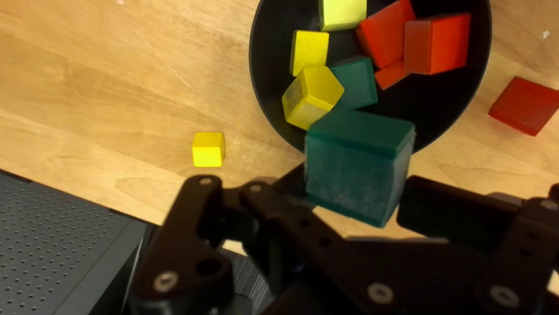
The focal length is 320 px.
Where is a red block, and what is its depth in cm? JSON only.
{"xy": [526, 105], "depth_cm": 28.8}
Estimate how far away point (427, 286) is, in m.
0.079
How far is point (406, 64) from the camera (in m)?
0.264
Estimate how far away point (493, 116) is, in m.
0.311
